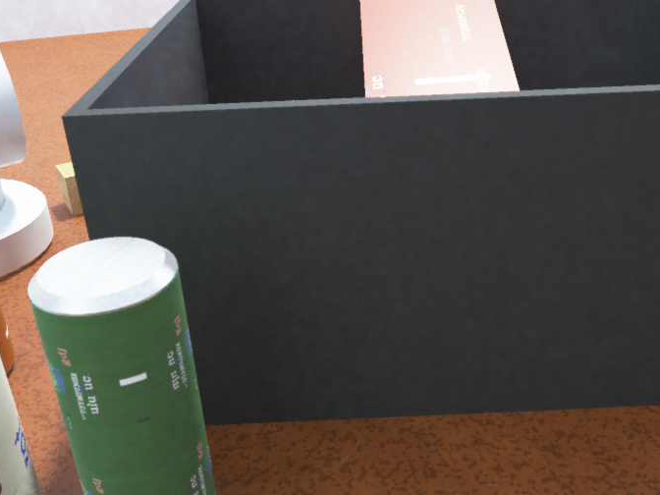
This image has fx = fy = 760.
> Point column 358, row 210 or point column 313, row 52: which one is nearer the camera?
point column 358, row 210
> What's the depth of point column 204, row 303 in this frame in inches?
14.4 in
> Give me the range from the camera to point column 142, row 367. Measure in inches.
10.8 in
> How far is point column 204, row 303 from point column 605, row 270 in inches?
7.5 in
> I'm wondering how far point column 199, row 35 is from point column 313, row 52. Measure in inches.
3.5 in
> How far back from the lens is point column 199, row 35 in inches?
23.4 in
